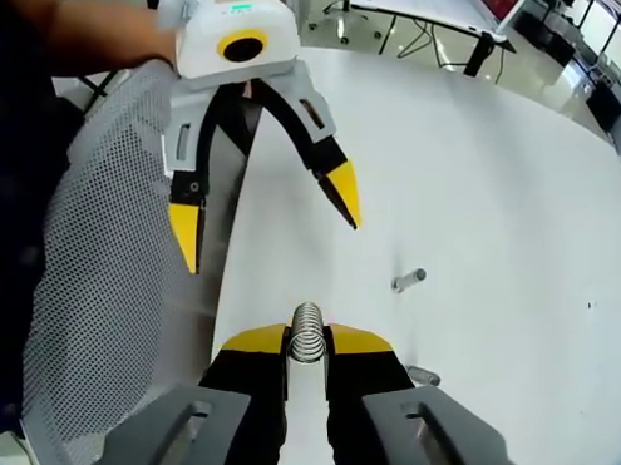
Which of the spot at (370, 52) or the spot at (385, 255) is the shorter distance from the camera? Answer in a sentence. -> In the depth comparison of the spot at (370, 52) and the spot at (385, 255), the closer one is the spot at (385, 255).
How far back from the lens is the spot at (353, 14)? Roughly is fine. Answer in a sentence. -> The estimated depth of the spot at (353, 14) from the camera is 70 inches.
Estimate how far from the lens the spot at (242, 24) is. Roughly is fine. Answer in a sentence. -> Along the camera's viewing axis, the spot at (242, 24) is 4 inches out.
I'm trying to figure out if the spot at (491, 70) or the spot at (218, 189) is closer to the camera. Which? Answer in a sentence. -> Comparing the spot at (491, 70) and the spot at (218, 189), the smaller distance from the camera belongs to the spot at (218, 189).
